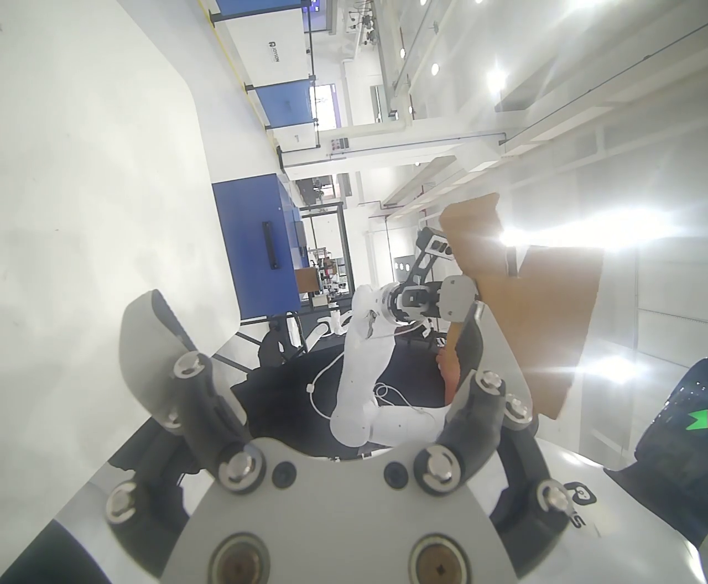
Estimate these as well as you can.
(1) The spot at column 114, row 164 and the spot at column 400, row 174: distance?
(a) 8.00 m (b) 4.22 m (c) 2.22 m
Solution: (a) 8.00 m
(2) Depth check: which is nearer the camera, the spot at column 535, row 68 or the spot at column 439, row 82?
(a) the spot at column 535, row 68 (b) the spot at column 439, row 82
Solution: (a) the spot at column 535, row 68
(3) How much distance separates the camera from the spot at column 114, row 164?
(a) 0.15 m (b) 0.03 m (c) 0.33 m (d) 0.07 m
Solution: (c) 0.33 m
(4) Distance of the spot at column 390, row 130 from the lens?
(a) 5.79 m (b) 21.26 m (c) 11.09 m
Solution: (a) 5.79 m
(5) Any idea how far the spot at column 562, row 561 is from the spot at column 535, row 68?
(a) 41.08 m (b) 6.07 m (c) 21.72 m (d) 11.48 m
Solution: (b) 6.07 m
